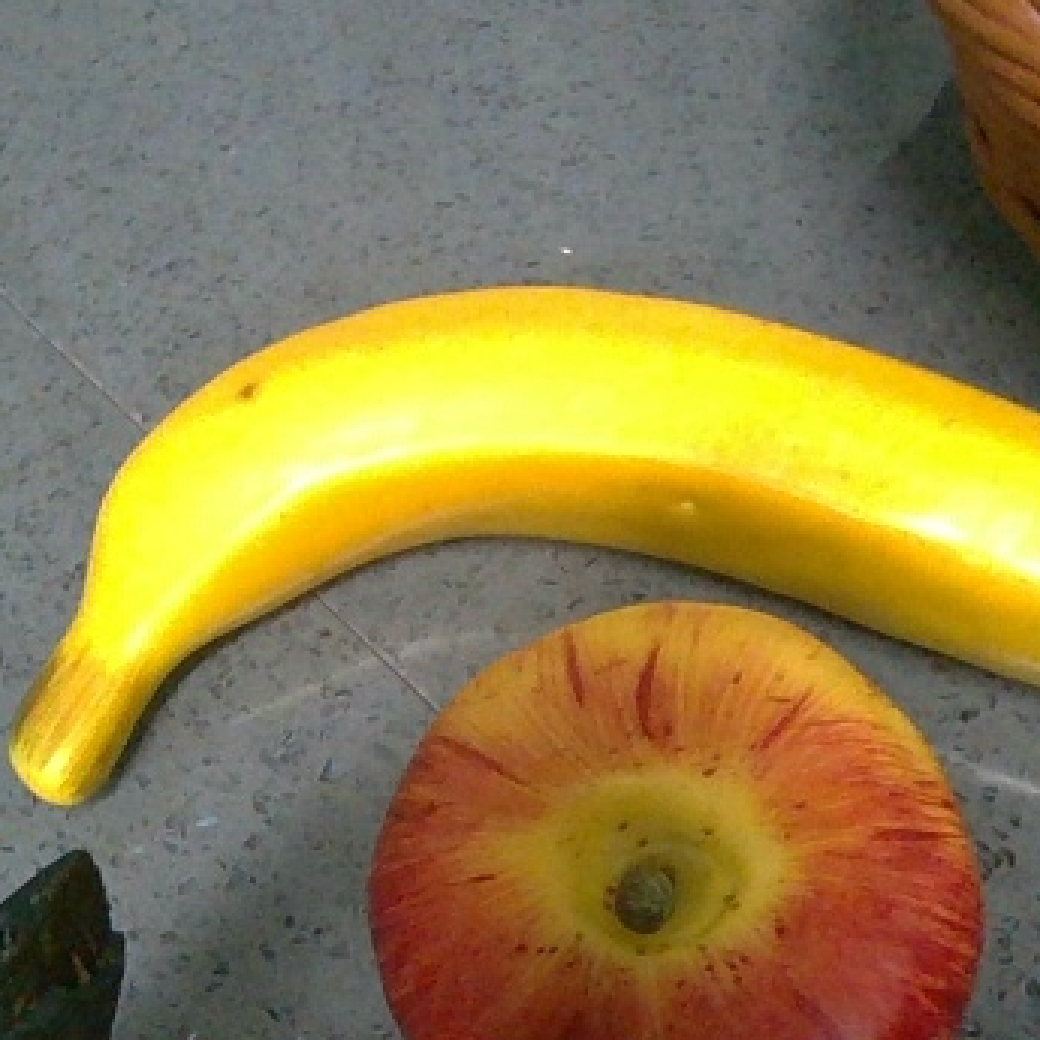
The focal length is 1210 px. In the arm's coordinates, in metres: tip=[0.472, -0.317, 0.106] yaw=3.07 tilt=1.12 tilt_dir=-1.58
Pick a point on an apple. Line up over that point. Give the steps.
Apple: pixel (676, 884)
Spot straight below the gripper: (589, 957)
Offset right in the image ≈ 0.009 m
Offset up in the image ≈ 0.009 m
Image right, in the arm's axes = (cos(yaw), sin(yaw)) = (cos(3.07), sin(3.07)) = (-0.997, 0.072)
Image up, in the arm's axes = (-sin(yaw), cos(yaw)) = (-0.072, -0.997)
Move = offset right · image right + offset up · image up = 0.009 · (-0.997, 0.072) + 0.009 · (-0.072, -0.997) = (-0.010, -0.008) m
Goal = tip + move = (0.472, -0.317) + (-0.010, -0.008) = (0.462, -0.325) m
Distance to move = √((-0.010)² + (-0.008)²) = 0.013 m
Lined up before the move (within 0.02 m)? 0.013 < 0.02, so yes
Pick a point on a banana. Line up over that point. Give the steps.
Banana: pixel (776, 456)
Spot straight below the gripper: (589, 957)
Offset right in the image ≈ 0.029 m
Offset up in the image ≈ 0.079 m
Image right, in the arm's axes = (cos(yaw), sin(yaw)) = (cos(3.07), sin(3.07)) = (-0.997, 0.072)
Image up, in the arm's axes = (-sin(yaw), cos(yaw)) = (-0.072, -0.997)
Move = offset right · image right + offset up · image up = 0.029 · (-0.997, 0.072) + 0.079 · (-0.072, -0.997) = (-0.035, -0.077) m
Goal = tip + move = (0.472, -0.317) + (-0.035, -0.077) = (0.437, -0.394) m
Distance to move = √((-0.035)² + (-0.077)²) = 0.085 m
Lined up before the move (within 0.02 m)? 0.085 ≥ 0.02, so no
